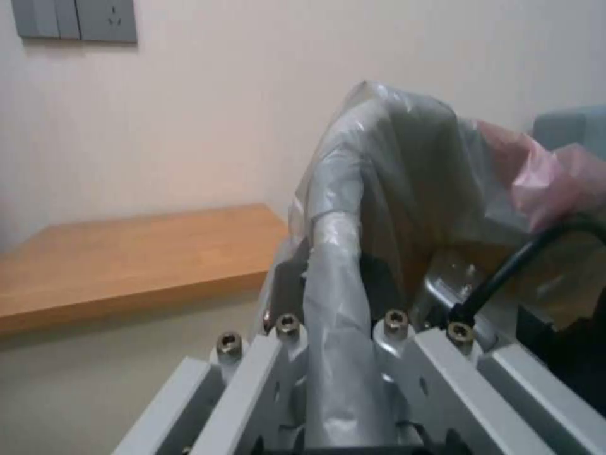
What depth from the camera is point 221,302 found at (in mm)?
354

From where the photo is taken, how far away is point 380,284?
0.394 ft

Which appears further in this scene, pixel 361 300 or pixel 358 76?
pixel 358 76

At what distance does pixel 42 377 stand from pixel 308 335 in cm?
34.1

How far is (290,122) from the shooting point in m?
0.683

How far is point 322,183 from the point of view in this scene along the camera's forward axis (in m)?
0.141

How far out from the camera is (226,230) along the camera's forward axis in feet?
1.652

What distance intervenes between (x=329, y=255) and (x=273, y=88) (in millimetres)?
591

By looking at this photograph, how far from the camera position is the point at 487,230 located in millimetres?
173

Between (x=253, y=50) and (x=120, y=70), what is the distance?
249mm

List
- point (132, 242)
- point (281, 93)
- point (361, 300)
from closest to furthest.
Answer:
point (361, 300)
point (132, 242)
point (281, 93)

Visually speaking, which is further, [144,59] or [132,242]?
[144,59]

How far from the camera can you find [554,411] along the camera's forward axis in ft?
0.228

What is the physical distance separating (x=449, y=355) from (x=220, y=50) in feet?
2.096

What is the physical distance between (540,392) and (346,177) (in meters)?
0.092

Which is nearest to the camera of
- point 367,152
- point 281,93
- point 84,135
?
point 367,152

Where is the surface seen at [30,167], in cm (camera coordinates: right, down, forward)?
(-48.1, -8.6, 53.9)

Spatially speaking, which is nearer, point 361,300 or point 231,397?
point 231,397

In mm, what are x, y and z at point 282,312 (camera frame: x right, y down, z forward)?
(-8, 22, 113)

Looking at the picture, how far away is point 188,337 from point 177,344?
1.3cm

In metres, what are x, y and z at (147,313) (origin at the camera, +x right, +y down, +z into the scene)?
(-0.167, 0.065, 0.329)

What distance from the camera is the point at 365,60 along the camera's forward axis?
2.347 ft

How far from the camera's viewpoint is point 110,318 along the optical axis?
1.043 feet
